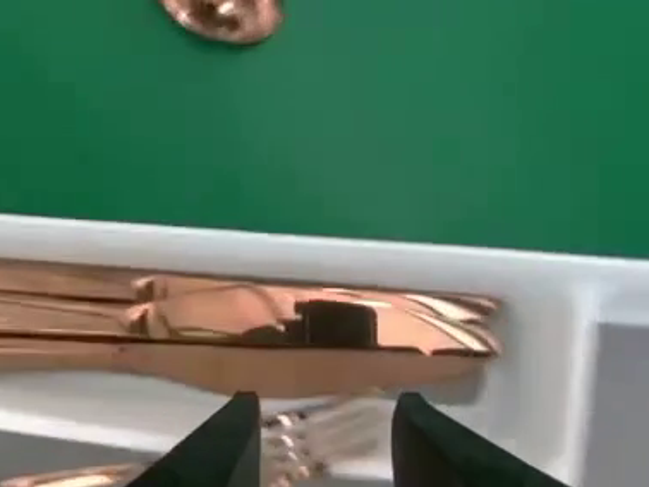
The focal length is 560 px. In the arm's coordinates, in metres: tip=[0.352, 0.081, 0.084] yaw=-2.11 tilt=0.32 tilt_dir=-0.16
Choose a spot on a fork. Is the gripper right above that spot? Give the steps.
Fork: pixel (311, 429)
Going straight down, the gripper lands at: (330, 355)
Offset right in the image ~ -0.007 m
Offset up in the image ~ -0.024 m
Image right, in the arm's axes = (cos(yaw), sin(yaw)) = (cos(-2.11), sin(-2.11)) = (-0.513, -0.858)
Image up, in the arm's axes = (-sin(yaw), cos(yaw)) = (0.858, -0.513)
Move = offset right * image right + offset up * image up = -0.007 * (-0.513, -0.858) + (-0.024) * (0.858, -0.513) = (-0.017, 0.018) m
New position = tip + move = (0.352, 0.081) + (-0.017, 0.018) = (0.335, 0.099) m
Distance to move = sqrt((-0.017)**2 + 0.018**2) = 0.025 m
Lined up (within 0.02 m)? 0.025 >= 0.02, so no
